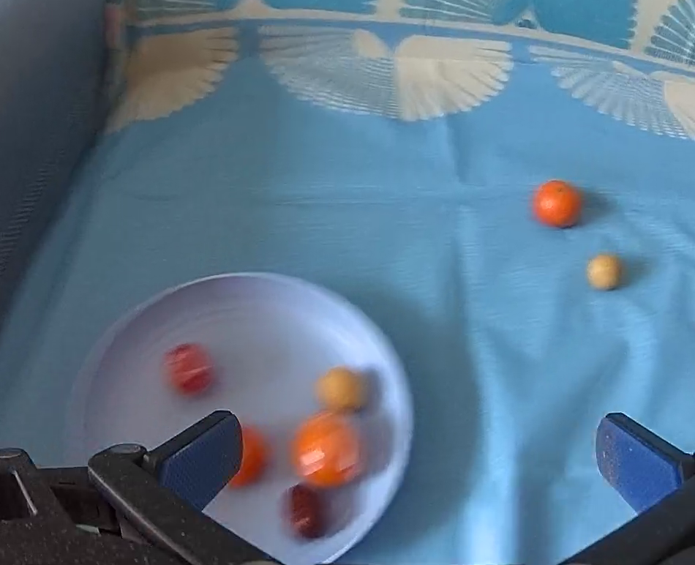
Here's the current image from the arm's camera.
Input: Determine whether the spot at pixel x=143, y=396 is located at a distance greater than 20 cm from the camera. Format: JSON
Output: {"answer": true}
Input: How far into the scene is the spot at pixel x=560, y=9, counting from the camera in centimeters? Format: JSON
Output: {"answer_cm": 52.4}
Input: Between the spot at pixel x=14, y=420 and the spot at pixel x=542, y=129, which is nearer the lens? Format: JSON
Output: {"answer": "spot at pixel x=14, y=420"}
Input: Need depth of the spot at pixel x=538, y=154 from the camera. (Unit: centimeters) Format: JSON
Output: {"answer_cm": 45.5}
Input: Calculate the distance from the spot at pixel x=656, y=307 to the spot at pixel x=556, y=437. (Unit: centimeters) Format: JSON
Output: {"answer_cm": 13.8}
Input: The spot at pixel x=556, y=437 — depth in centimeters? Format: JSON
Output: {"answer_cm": 30.1}
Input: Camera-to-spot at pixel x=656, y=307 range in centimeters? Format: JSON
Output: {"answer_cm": 35.5}
